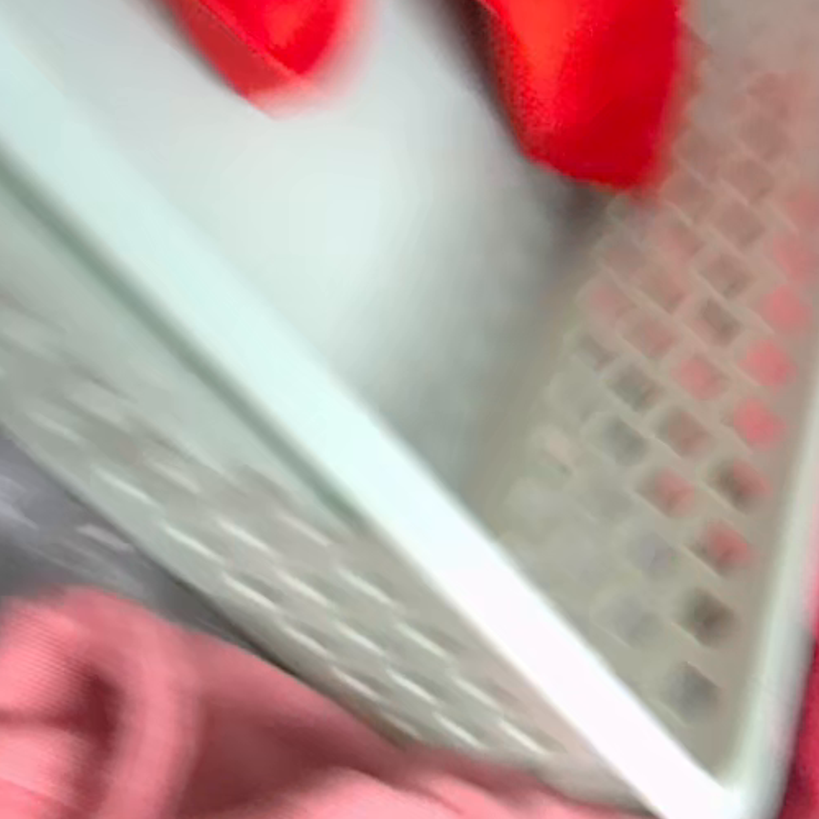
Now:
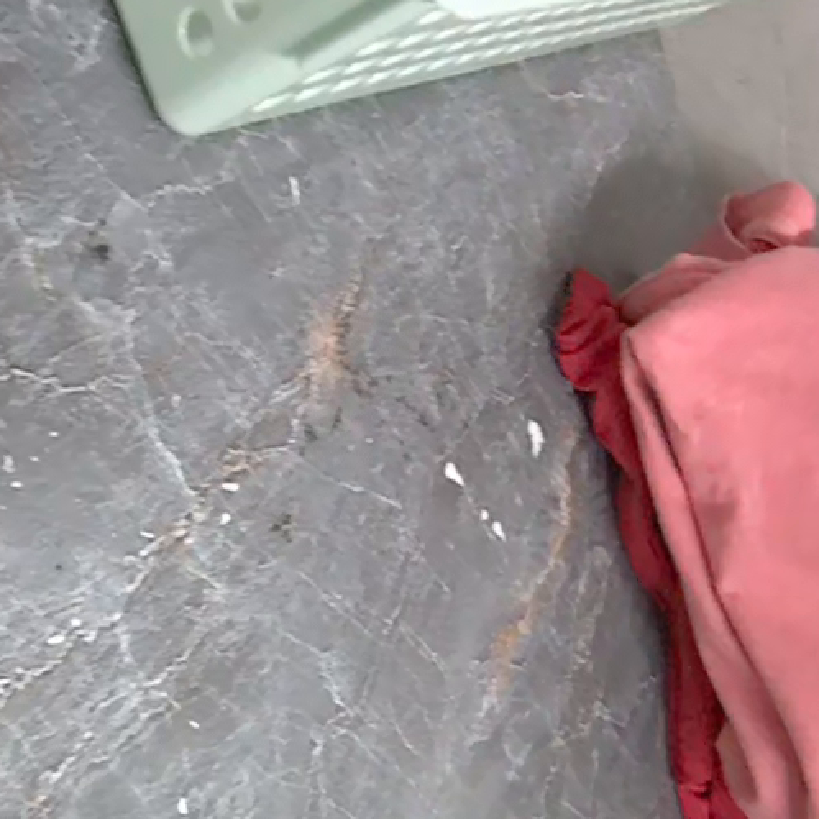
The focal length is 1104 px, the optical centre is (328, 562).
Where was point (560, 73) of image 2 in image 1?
out of view
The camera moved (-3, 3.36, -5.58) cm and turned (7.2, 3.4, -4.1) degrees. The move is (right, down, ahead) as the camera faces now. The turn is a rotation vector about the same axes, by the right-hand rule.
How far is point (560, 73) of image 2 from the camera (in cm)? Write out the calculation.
In image 1: out of view, so can't triangulate
Depth ≈ 39.3 cm
